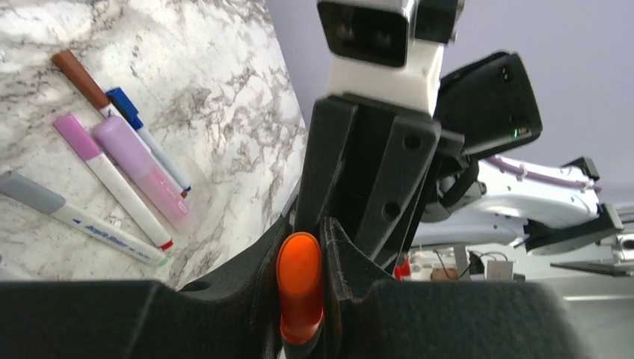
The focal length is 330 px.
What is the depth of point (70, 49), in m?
0.226
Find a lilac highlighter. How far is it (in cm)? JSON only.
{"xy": [113, 132], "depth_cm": 22.8}
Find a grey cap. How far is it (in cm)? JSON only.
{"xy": [19, 187], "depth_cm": 17.8}
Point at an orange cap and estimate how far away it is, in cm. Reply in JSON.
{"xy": [300, 284], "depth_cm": 10.3}
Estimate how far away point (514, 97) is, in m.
0.200
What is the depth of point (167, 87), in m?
0.313
